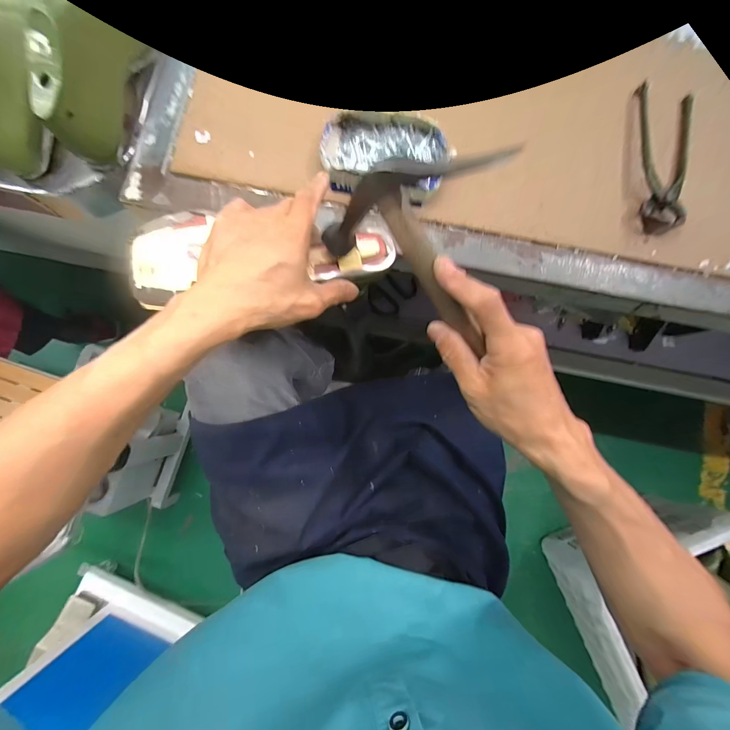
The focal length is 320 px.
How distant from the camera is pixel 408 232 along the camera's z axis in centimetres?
21.1

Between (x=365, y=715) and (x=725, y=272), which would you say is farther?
(x=725, y=272)

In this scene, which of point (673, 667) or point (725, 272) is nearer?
point (673, 667)

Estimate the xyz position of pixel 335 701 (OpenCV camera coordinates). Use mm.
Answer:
(-19, 218, 208)

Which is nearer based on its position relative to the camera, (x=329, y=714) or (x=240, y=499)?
(x=329, y=714)

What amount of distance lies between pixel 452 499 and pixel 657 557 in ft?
0.786

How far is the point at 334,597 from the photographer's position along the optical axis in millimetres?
308

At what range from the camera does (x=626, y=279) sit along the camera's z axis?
33.6 centimetres

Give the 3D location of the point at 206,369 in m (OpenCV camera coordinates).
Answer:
(-0.155, 0.004, 0.313)

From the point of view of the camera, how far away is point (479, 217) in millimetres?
344

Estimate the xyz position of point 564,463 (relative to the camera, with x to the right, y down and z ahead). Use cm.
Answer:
(13.7, 6.8, 22.1)

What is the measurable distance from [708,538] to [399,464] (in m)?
0.932

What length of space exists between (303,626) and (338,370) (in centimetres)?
71.2

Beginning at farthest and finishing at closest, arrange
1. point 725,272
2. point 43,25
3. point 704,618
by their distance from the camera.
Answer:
point 725,272
point 43,25
point 704,618

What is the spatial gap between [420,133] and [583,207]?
196mm

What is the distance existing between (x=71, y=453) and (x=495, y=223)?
1.312 ft

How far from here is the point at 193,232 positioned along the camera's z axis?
267mm

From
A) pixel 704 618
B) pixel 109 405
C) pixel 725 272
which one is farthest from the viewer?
pixel 725 272

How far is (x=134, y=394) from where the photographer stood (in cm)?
19.3

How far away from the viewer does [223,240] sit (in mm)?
235

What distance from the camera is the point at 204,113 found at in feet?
1.171

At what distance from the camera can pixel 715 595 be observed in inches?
8.75

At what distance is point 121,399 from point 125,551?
1155 millimetres
